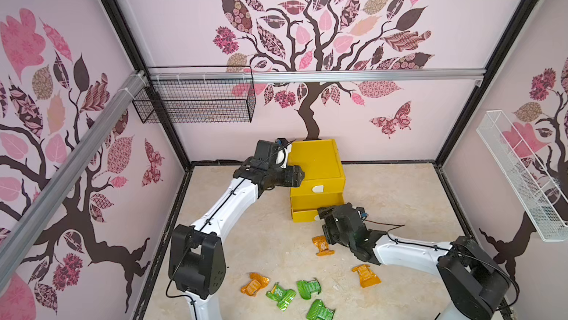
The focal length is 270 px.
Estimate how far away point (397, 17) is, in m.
0.830
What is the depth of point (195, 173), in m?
1.211
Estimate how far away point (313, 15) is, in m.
0.830
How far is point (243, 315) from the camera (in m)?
0.828
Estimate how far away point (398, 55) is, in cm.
91.3
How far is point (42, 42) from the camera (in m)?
0.580
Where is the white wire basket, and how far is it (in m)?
(540, 199), 0.762 m
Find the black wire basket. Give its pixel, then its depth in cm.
(168, 95), 107.0 cm
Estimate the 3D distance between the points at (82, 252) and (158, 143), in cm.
51.4
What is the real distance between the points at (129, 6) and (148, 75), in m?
0.197
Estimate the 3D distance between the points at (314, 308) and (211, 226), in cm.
48.7
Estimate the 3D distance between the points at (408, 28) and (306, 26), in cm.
32.7
